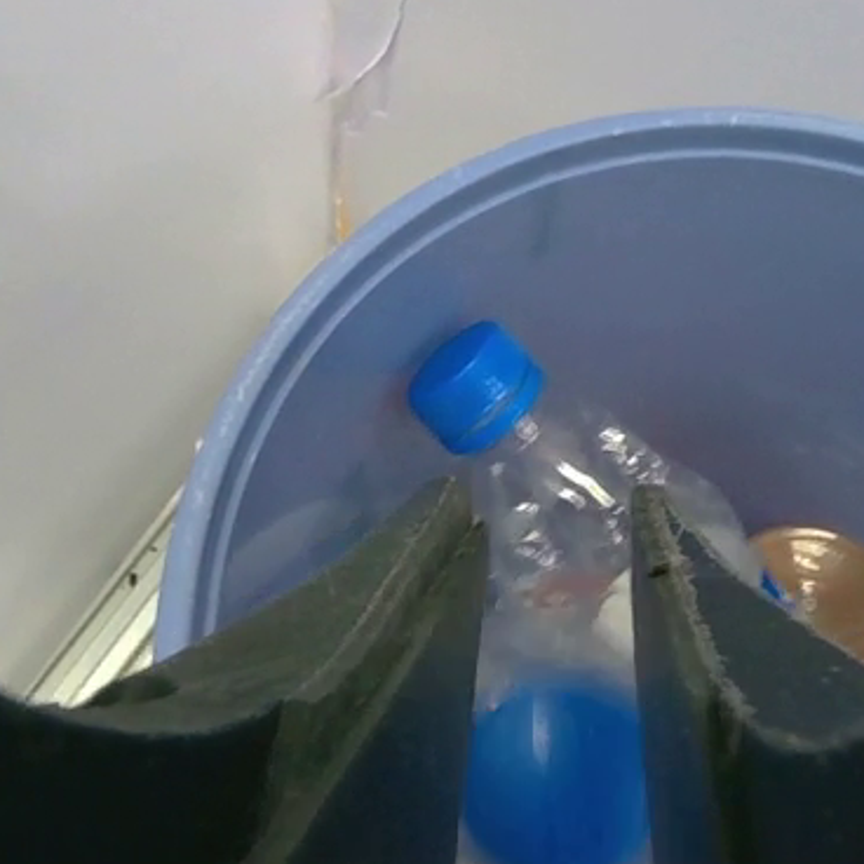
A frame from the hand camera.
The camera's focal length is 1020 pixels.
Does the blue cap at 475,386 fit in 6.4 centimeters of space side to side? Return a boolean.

True

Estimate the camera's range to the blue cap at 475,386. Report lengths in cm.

About 23.6 centimeters.

